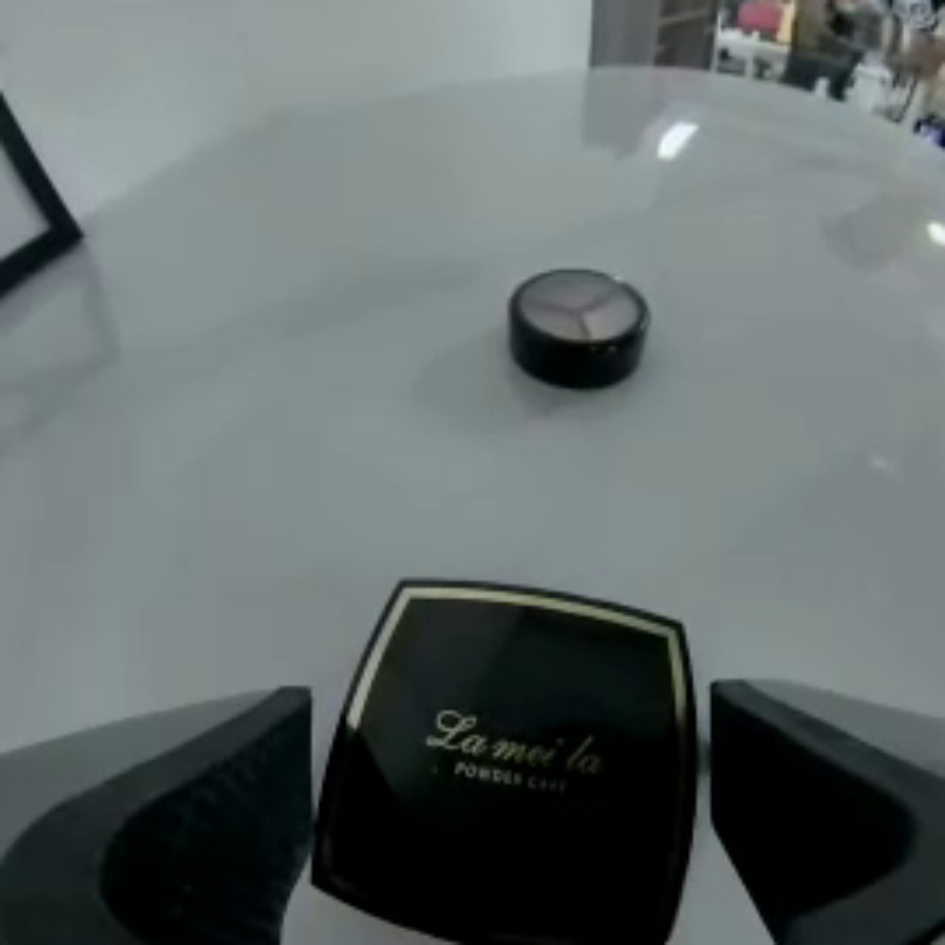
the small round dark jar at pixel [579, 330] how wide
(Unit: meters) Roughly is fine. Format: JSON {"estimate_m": 0.05}
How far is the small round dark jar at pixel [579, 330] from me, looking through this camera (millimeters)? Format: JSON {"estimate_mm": 173}
